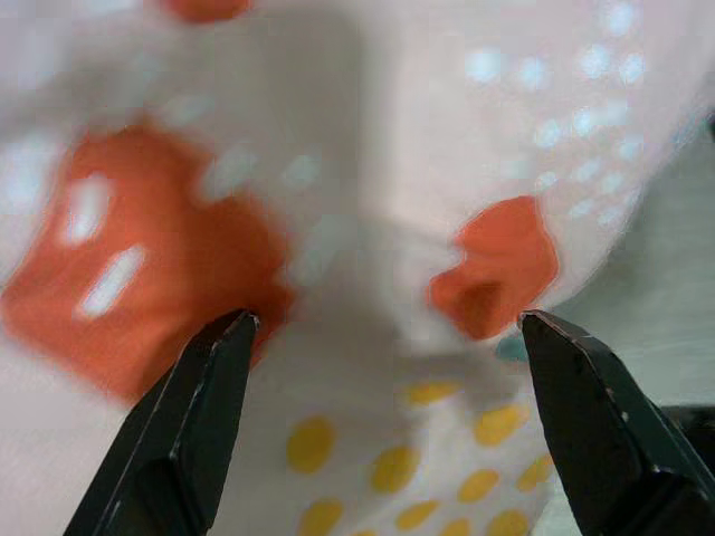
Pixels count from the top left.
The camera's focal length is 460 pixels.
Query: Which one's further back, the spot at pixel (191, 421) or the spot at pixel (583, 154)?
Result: the spot at pixel (583, 154)
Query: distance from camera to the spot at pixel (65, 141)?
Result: about 7.7 cm
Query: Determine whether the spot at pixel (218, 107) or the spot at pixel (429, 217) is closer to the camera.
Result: the spot at pixel (218, 107)
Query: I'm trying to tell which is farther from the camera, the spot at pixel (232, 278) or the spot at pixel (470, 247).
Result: the spot at pixel (470, 247)
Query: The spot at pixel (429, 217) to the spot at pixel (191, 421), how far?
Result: about 7.8 cm
